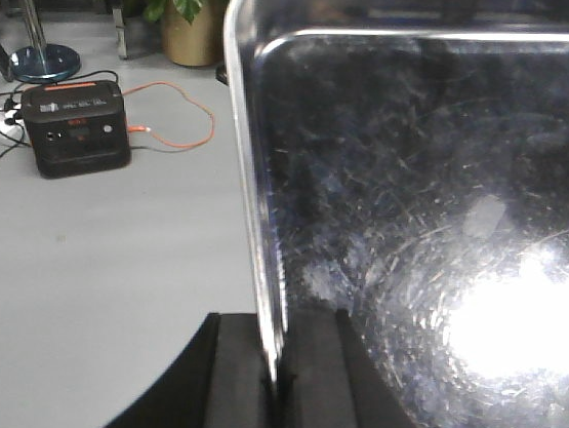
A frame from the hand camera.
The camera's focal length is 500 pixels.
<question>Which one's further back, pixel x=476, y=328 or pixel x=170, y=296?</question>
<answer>pixel x=170, y=296</answer>
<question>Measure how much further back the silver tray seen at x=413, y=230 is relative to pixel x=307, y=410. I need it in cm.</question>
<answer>~9.0 cm</answer>
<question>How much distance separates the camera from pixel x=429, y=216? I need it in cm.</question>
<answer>~17.4 cm</answer>
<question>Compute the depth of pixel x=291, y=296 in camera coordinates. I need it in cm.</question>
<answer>~16.1 cm</answer>
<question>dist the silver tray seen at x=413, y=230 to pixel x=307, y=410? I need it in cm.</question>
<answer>~10.2 cm</answer>
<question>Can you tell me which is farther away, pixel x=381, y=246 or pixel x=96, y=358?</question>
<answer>pixel x=96, y=358</answer>
